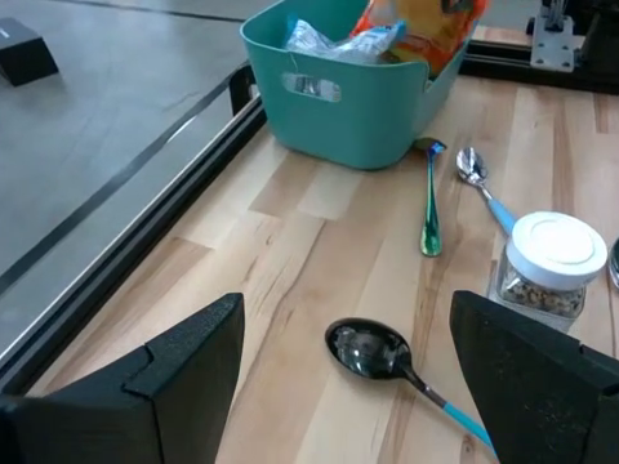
What's the difference between how far the spot at pixel <388, 244> is and how far the black spoon seen at <374, 351> is from the camera in metres? Format: JSON Answer: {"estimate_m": 0.085}
The spot at pixel <609, 25> and the spot at pixel <575, 249>: which one is nearer to the camera? Format: JSON Answer: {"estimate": "spot at pixel <575, 249>"}
Looking at this photo, what's the depth of the spot at pixel <333, 325> in metres? Format: JSON Answer: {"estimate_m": 0.300}
Has the spot at pixel <451, 57> got more than 0.24 m of space between it and the camera? Format: JSON Answer: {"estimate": true}
Which one is farther, camera-wise: the spot at pixel <566, 317> or the spot at pixel <538, 178>? Format: JSON Answer: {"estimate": "spot at pixel <538, 178>"}
